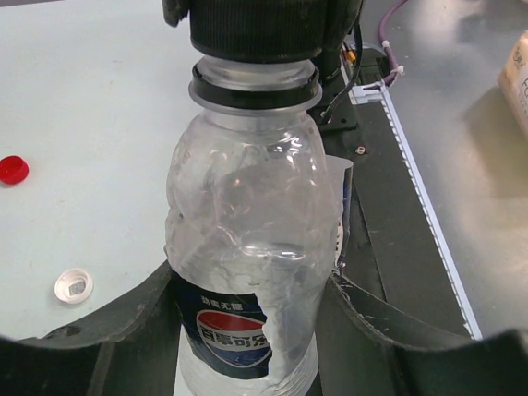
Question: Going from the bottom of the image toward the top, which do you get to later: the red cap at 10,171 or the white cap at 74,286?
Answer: the red cap

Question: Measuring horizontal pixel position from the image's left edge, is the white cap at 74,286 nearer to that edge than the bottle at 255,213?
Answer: yes

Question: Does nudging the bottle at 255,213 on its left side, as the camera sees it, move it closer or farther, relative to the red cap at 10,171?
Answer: farther

